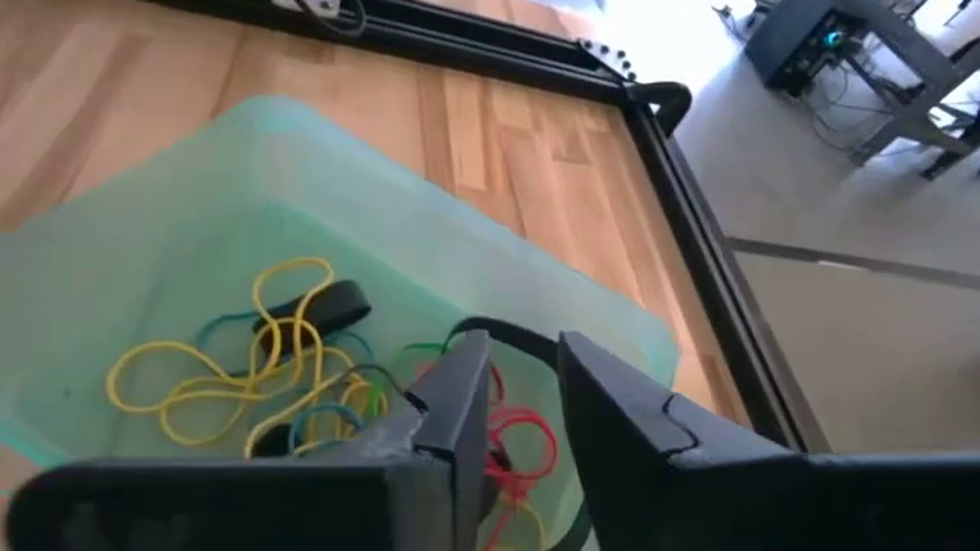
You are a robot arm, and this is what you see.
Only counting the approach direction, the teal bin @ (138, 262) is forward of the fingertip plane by 143 millimetres.
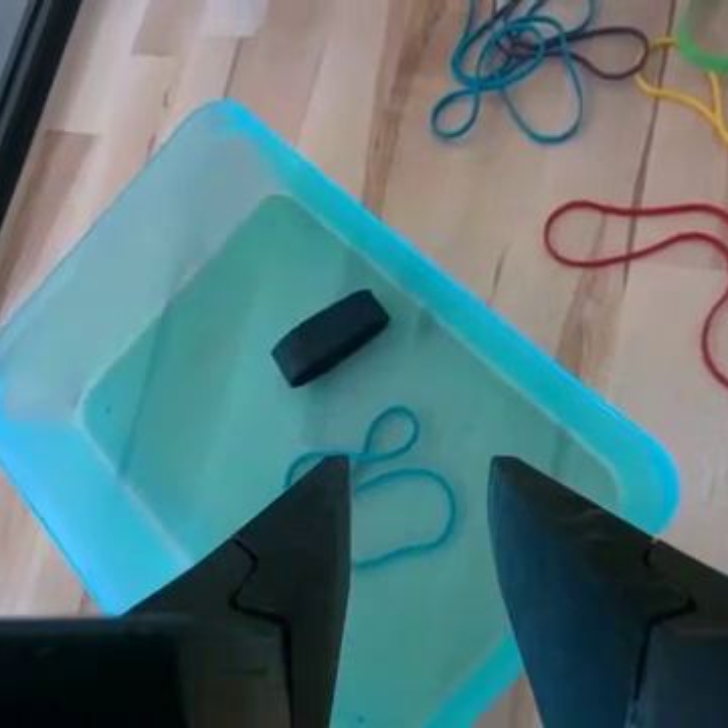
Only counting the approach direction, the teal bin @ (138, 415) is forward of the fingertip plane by 216 millimetres.
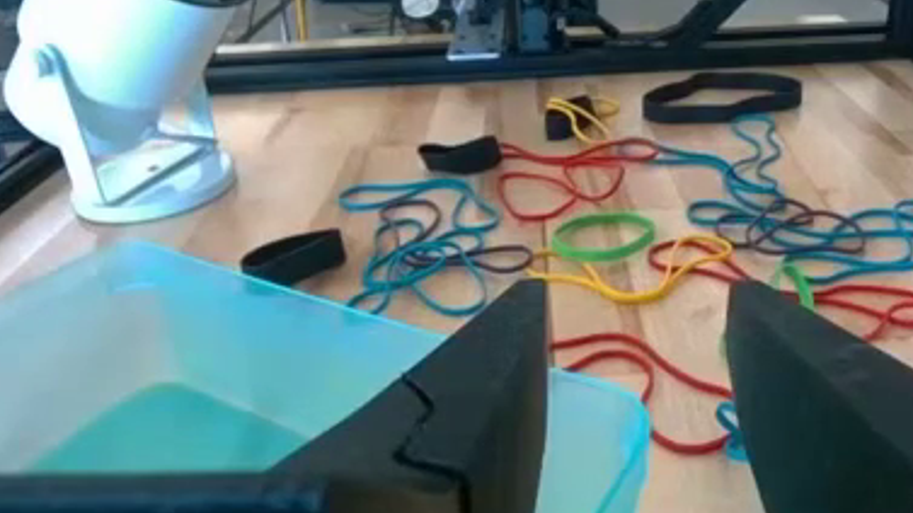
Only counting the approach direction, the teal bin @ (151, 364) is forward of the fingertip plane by 229 millimetres.
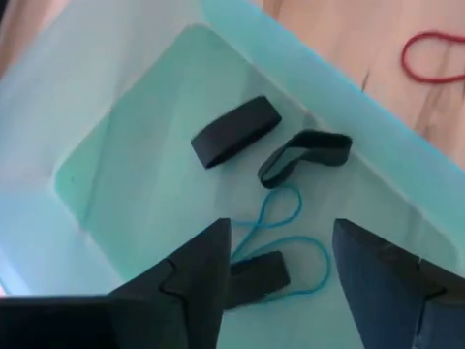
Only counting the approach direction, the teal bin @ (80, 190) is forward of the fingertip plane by 114 millimetres.
